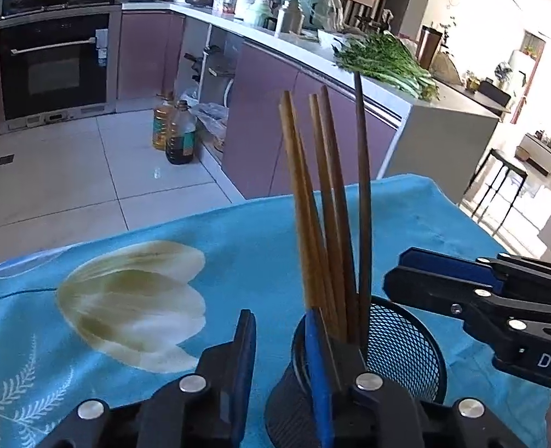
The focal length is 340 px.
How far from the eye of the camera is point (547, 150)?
10.763ft

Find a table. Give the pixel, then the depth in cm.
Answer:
(2,295), 20.1 cm

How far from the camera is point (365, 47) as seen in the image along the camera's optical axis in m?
0.809

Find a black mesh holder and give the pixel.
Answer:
(407, 361)

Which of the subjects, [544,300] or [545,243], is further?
[545,243]

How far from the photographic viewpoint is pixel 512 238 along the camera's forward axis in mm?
2404

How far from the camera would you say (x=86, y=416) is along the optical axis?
0.207 ft

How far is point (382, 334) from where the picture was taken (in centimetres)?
18.6

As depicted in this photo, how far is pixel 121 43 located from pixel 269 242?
2.123 metres

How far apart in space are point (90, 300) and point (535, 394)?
0.440 metres

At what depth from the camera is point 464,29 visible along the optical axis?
371.5 centimetres

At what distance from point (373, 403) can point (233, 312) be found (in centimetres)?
20.8

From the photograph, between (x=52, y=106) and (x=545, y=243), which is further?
(x=545, y=243)

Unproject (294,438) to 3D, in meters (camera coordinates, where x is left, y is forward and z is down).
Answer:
(-0.011, 0.171, 0.127)

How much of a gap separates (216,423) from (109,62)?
7.666 feet

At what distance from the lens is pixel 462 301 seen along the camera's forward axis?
12.8 centimetres

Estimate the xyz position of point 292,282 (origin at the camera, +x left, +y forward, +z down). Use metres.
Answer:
(-0.016, 0.307, 0.053)

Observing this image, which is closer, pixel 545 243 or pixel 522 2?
pixel 545 243

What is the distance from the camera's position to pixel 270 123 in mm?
1161
